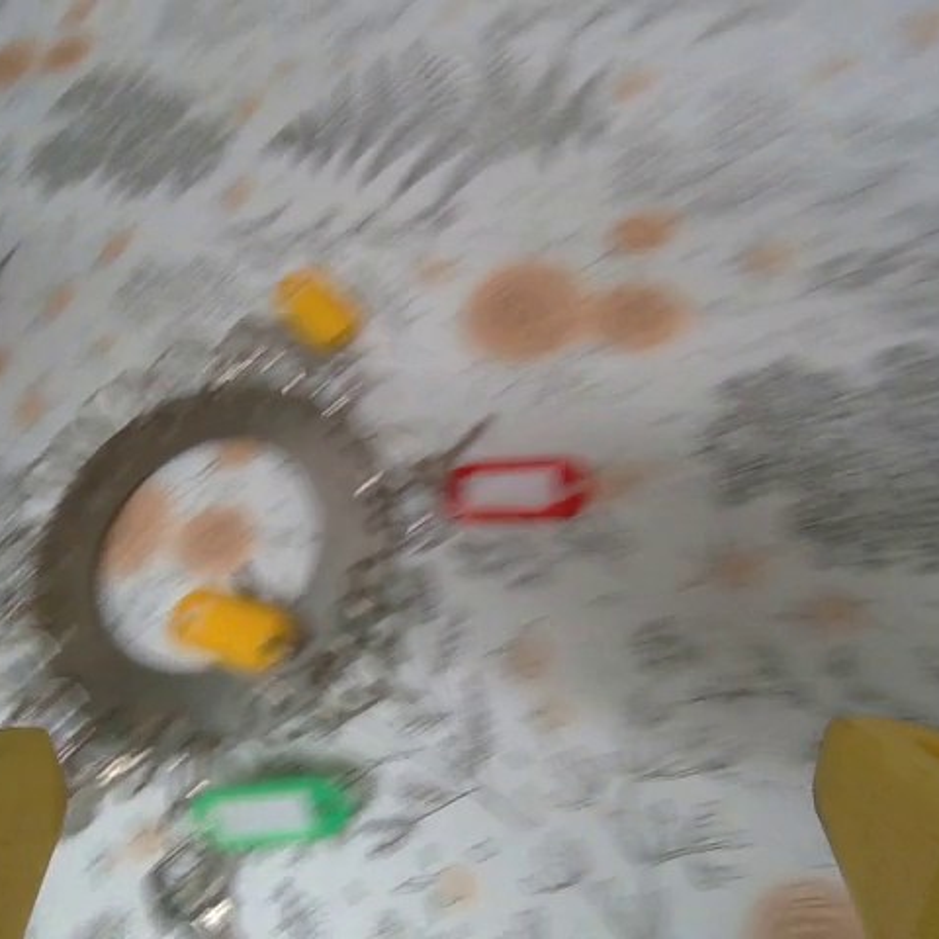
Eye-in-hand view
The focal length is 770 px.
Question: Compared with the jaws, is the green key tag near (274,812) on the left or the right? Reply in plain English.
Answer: Left, no doubt.

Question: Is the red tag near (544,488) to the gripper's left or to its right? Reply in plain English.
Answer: Right, I think.

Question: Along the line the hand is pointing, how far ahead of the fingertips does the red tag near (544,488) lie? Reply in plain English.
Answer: Still 16 cm.

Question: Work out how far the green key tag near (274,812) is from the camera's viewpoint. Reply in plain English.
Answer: Depth: 23 cm.

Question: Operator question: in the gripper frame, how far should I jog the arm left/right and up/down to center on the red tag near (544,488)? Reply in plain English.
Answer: The sideways and vertical offset from the gripper's axis to the red tag near (544,488) is 4 cm right and 4 cm down.

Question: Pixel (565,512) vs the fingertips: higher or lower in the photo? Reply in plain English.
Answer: In the photo, pixel (565,512) appears higher than the fingertips.

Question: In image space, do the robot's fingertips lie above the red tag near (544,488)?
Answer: No.

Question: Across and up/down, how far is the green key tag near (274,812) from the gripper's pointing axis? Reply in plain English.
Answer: It's 5 cm left and 12 cm down in the gripper's frame.

